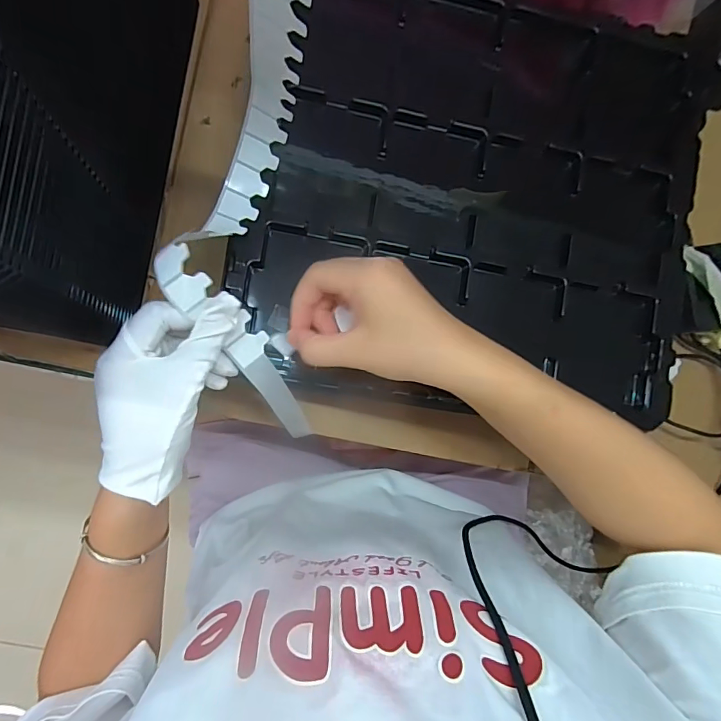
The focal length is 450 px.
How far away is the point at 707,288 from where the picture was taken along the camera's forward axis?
44.0 cm

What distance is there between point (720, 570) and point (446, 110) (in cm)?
37.7

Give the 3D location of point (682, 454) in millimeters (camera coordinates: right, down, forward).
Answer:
(343, 105, 495)

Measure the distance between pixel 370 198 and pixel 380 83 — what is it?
0.323 feet

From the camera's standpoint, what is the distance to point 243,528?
0.464 meters

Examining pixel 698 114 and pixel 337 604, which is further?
pixel 698 114

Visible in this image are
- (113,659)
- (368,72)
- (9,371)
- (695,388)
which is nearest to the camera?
(113,659)

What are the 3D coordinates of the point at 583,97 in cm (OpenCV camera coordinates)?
(18.4, -21.7, 41.6)

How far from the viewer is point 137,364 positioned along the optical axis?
0.274 m

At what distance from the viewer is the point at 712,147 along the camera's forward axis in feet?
1.774

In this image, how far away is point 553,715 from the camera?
0.696 feet

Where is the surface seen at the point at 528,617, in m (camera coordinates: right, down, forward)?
(0.115, 0.180, 0.300)

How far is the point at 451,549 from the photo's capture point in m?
0.388

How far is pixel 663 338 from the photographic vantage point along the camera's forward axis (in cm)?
39.2

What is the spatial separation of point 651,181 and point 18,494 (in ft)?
4.673

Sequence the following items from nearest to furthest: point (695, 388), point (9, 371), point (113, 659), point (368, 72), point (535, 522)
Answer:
point (113, 659), point (368, 72), point (695, 388), point (535, 522), point (9, 371)

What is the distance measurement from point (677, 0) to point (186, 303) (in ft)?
1.695

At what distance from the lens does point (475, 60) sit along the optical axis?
0.396 metres

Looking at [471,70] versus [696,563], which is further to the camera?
[471,70]

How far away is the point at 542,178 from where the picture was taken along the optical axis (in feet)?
1.295

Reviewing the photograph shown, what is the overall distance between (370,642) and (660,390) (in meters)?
0.312

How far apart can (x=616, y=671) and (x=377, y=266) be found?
10.57 inches

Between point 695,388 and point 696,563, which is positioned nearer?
point 696,563
